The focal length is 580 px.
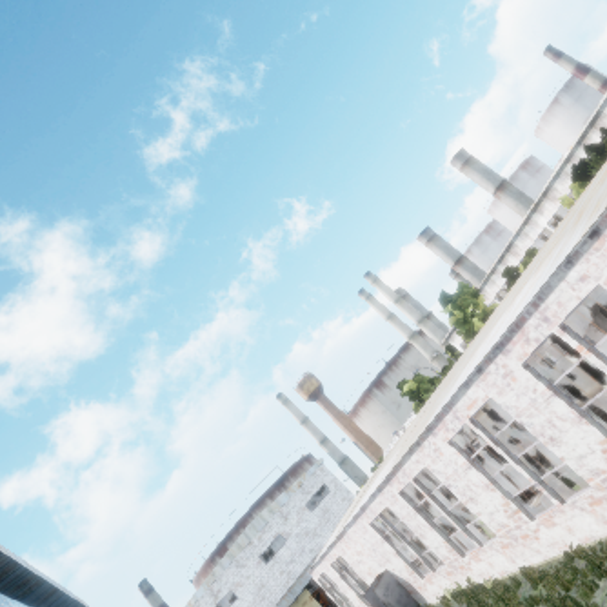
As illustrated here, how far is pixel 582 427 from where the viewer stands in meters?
13.6

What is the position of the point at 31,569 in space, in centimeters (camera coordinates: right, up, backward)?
(-377, -360, -963)

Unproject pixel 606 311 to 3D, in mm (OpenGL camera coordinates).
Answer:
(12389, -174, -22992)

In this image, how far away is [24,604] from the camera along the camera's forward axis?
10525 mm

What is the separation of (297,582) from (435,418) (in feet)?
163

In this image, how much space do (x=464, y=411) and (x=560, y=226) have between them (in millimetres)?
6060

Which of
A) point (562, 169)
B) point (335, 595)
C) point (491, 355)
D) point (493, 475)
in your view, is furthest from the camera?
point (562, 169)

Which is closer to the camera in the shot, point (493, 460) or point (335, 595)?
point (493, 460)

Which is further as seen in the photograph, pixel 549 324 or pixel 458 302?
pixel 458 302

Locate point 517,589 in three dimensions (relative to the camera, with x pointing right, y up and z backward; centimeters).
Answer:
(670, -843, -1925)

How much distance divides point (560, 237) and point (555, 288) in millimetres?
3375

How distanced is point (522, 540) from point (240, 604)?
160 feet

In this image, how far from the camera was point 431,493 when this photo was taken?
22.3m

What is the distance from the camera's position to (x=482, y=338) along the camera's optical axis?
1906 centimetres

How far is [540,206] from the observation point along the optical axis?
51.9 metres

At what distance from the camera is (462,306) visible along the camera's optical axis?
138 ft

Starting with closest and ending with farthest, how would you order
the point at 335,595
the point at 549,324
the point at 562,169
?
the point at 549,324
the point at 335,595
the point at 562,169

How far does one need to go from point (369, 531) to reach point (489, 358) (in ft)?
58.6

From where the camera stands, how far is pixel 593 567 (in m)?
14.3

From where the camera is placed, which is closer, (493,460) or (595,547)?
(595,547)

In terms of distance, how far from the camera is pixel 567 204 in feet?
96.8

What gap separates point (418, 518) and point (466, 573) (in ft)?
8.47

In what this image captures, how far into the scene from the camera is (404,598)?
101ft
